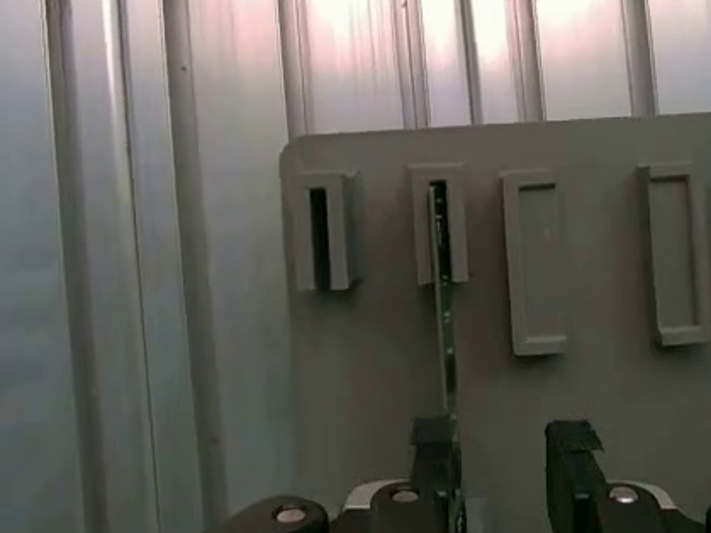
Prompt: The length of the grey fixture block at pixel (681, 270) is what, in m? Digits only.
Response: 0.057

Prompt: Edge to edge, how wide is the grey fixture block at pixel (681, 270), in m? Digits only.
Response: 0.018

Prompt: What is the depth value of the grey fixture block at pixel (681, 270), in m? Digits only.
Response: 0.217

